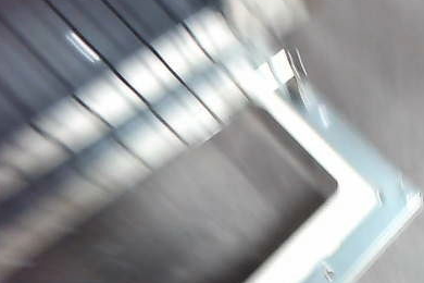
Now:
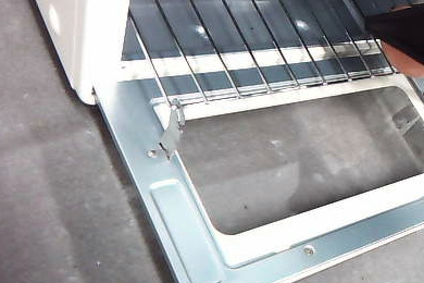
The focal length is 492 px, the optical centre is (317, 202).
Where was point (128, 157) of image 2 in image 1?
out of view
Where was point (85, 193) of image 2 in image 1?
out of view
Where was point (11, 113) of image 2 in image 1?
out of view
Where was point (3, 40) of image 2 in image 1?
out of view
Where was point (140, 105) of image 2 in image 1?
out of view
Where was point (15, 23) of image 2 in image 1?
out of view
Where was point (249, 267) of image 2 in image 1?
out of view
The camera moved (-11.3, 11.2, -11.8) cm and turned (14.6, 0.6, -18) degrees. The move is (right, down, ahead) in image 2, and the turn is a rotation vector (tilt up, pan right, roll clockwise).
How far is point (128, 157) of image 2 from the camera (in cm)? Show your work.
Same point in image 1: out of view, so can't triangulate
Estimated depth ≈ 30.4 cm
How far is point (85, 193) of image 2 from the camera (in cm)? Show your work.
Same point in image 1: out of view, so can't triangulate
Estimated depth ≈ 32.4 cm
